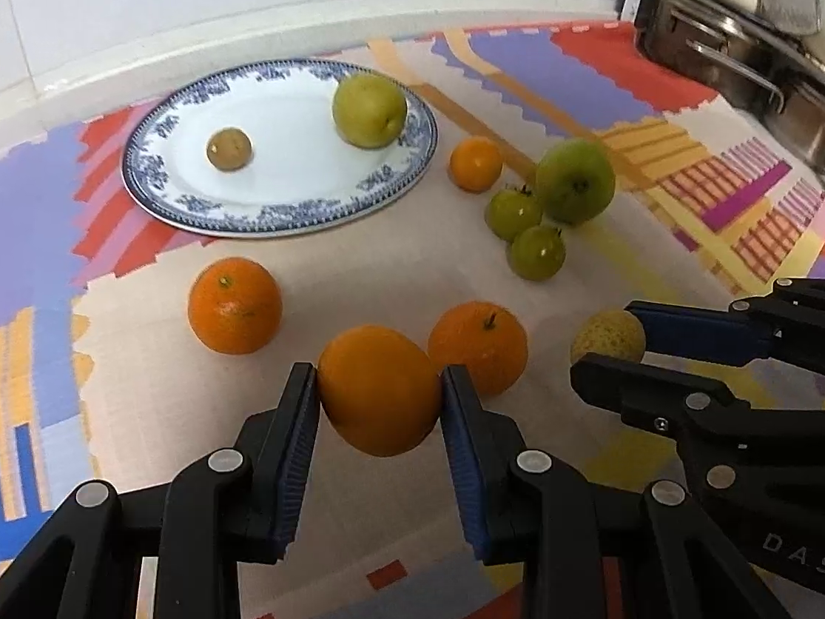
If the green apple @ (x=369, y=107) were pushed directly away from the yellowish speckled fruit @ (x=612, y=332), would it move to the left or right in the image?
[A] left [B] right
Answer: [A]
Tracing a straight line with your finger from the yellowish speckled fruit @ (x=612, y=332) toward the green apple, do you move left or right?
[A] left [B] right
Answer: [A]
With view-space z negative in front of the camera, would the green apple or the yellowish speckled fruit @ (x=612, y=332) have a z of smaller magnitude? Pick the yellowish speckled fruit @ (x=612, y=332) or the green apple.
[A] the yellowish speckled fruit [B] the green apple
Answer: [A]
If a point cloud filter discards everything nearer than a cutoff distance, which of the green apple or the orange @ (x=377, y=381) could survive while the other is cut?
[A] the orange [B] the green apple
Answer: [B]
